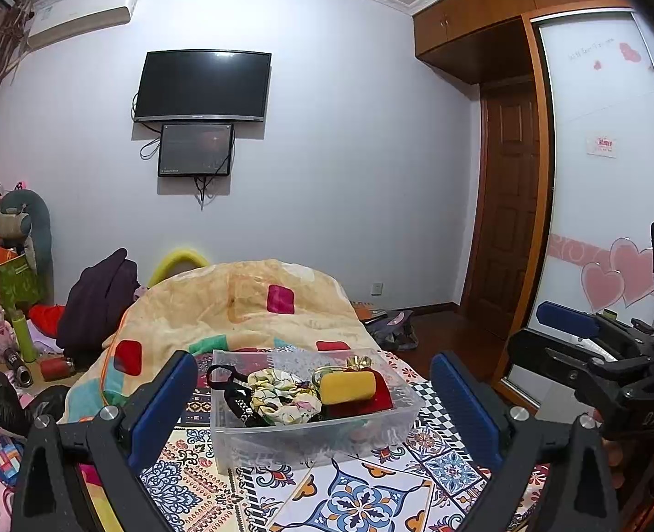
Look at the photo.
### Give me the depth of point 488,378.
roughly 141.4 centimeters

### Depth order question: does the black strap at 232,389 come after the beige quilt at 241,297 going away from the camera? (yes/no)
no

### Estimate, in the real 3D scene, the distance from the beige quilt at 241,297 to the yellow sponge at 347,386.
roughly 54.8 centimeters

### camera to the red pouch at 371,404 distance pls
roughly 31.2 centimeters

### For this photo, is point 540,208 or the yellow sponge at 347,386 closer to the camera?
the yellow sponge at 347,386

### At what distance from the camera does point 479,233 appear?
roughly 208.8 centimeters

